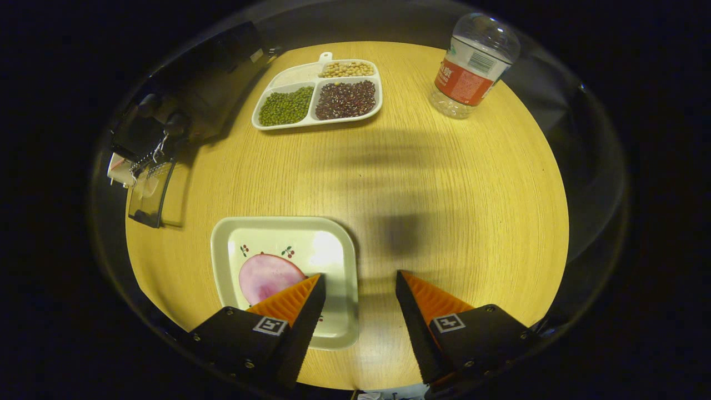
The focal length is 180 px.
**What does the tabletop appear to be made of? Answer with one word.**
Wood

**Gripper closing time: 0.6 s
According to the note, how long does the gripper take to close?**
0.6 seconds

**Between the round pink slice @ column 265, row 275 and the square plate @ column 333, row 244, what's the distance in m? Just the number.**
0.074

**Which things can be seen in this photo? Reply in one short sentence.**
There is a divided dish of beans, a clear container with a red and white label, a pale tray with a pink item on it, and a two-fingered gripper on a table.

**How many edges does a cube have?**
12 edges

**camera to the wooden table @ column 444, row 211 distance pls
In m, please. Just the number.**
0.149

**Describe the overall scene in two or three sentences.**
A wide-angle view looks down on a light wood-grain table, with two dark gripper fingers with orange tips reaching in from the bottom. A pale tray holding a pink item sits near the left finger, while a sectioned dish of beans and a labelled clear container stand toward the far side. Dark surroundings frame the table.

